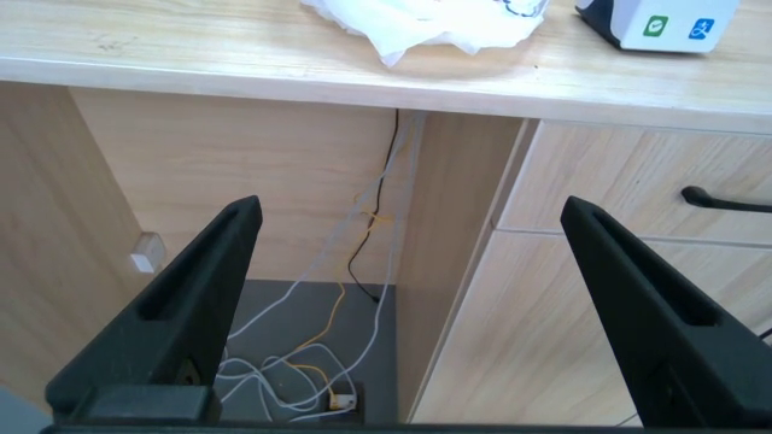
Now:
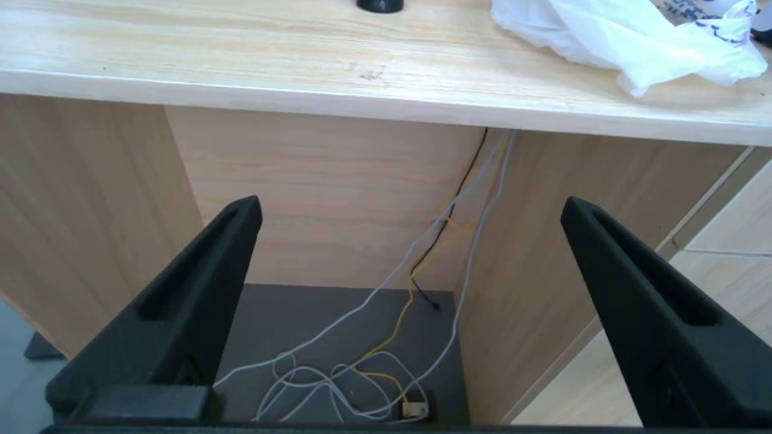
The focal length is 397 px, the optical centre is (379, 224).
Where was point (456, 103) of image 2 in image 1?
[186, 72]
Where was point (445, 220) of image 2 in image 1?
[368, 211]
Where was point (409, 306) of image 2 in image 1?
[342, 299]
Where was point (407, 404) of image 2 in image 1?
[334, 396]
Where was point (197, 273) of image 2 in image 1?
on the gripper
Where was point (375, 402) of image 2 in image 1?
[303, 393]
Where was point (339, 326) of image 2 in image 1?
[275, 318]
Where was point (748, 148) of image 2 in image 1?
[525, 121]
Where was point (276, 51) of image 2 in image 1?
[33, 23]
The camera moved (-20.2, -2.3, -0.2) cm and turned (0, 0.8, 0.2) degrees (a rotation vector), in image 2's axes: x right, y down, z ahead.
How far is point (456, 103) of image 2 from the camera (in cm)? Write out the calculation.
In image 1: (186, 72)
Lens distortion: small
Without the rotation = (186, 72) rotated by (0, -0.8, -0.2) degrees = (179, 72)
Disparity in x = 179 - 456 = -277 px
Pixels from centre = 179 - 379 = -200 px
Depth = (focal length × move right - pixels from centre × move ahead) / disparity = (397 × (-20.2) - (-200) × (-0.2)) / (-277) = (-8019.4 - 40) / (-277) = -8059.4 / (-277) = 29.1 cm
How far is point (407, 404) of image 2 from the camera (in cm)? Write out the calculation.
In image 1: (334, 396)
Lens distortion: small
Without the rotation = (334, 396) rotated by (0, -0.8, -0.2) degrees = (329, 396)
Disparity in x = 329 - 407 = -78 px
Pixels from centre = 329 - 379 = -50 px
Depth = (focal length × move right - pixels from centre × move ahead) / disparity = (397 × (-20.2) - (-50) × (-0.2)) / (-78) = (-8019.4 - 10) / (-78) = -8029.4 / (-78) = 102.9 cm
